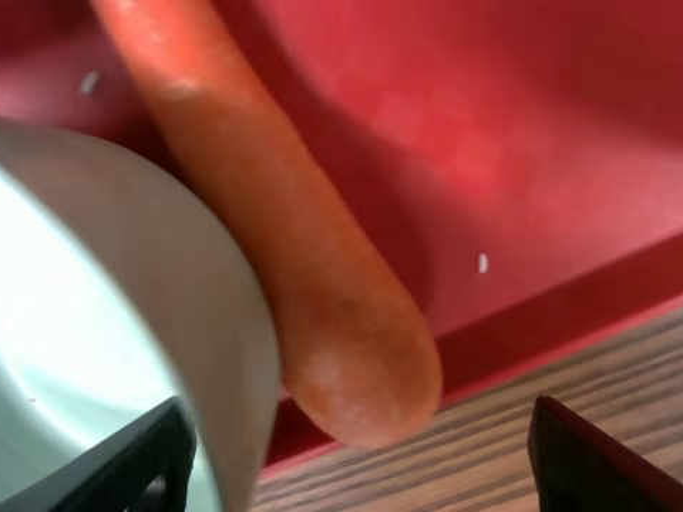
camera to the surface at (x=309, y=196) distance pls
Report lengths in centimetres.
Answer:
10.7cm.
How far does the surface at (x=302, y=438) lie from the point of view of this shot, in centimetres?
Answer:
13.7cm.
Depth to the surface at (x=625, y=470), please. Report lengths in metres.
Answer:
0.062m.
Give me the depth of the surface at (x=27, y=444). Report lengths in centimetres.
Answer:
13.8cm.
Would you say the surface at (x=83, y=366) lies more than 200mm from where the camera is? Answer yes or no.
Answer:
No.
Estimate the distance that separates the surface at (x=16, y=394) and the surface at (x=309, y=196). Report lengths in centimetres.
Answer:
10.8cm.
